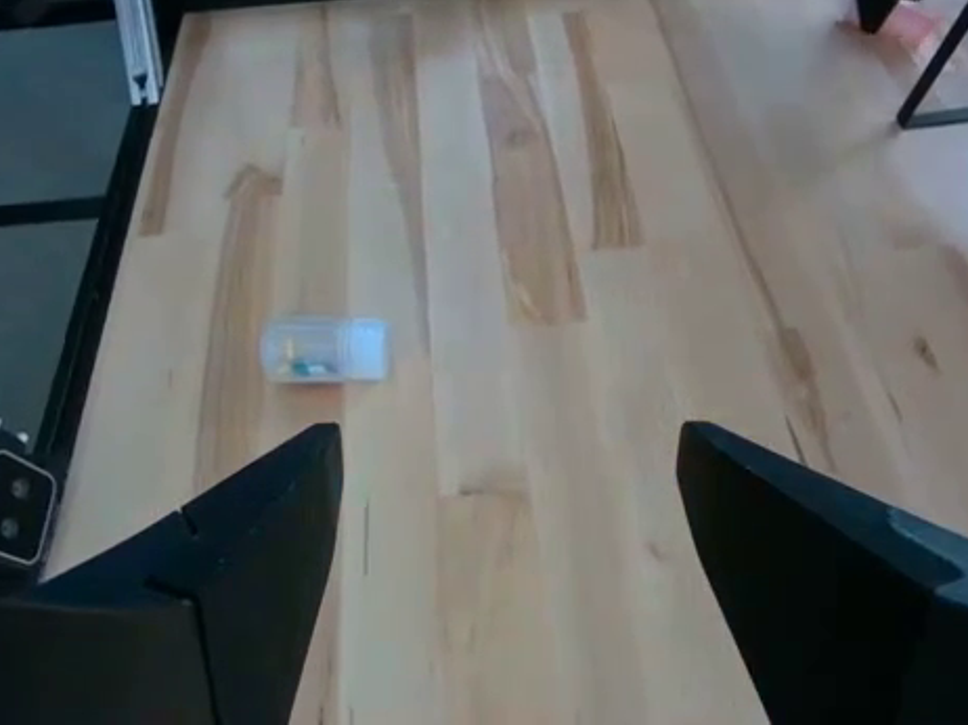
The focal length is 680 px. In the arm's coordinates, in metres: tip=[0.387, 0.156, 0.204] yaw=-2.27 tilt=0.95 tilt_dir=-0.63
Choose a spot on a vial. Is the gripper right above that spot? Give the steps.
Vial: at (323, 348)
Going straight down, the gripper lands at: (537, 660)
Gap right in the image ≈ -0.099 m
Gap up in the image ≈ 0.143 m
Image right, in the arm's axes = (cos(yaw), sin(yaw)) = (cos(-2.27), sin(-2.27)) = (-0.644, -0.765)
Image up, in the arm's axes = (-sin(yaw), cos(yaw)) = (0.765, -0.644)
Move = gap right * image right + gap up * image up = -0.099 * (-0.644, -0.765) + 0.143 * (0.765, -0.644) = (0.173, -0.016) m
Goal = tip + move = (0.387, 0.156) + (0.173, -0.016) = (0.560, 0.140) m
Length of the move = sqrt(0.173^2 + (-0.016)^2) = 0.174 m
Lined up (within 0.02 m)? 0.174 >= 0.02, so no
